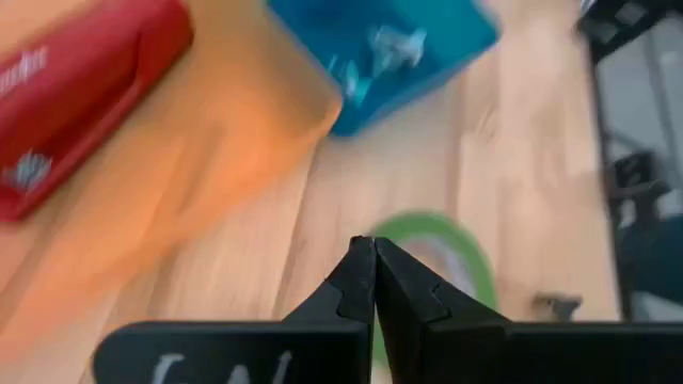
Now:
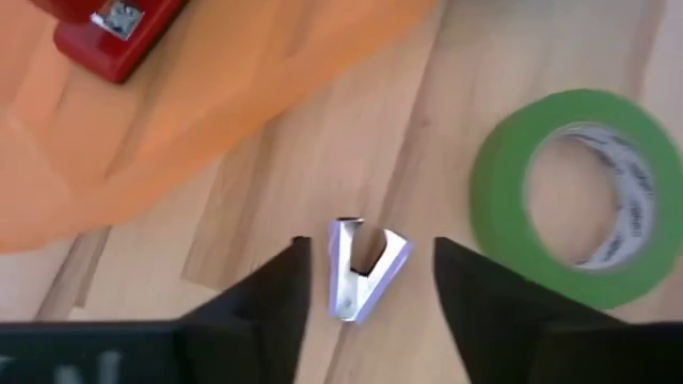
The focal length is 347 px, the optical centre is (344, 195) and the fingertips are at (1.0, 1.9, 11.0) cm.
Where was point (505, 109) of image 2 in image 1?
[368, 223]
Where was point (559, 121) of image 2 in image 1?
[409, 230]
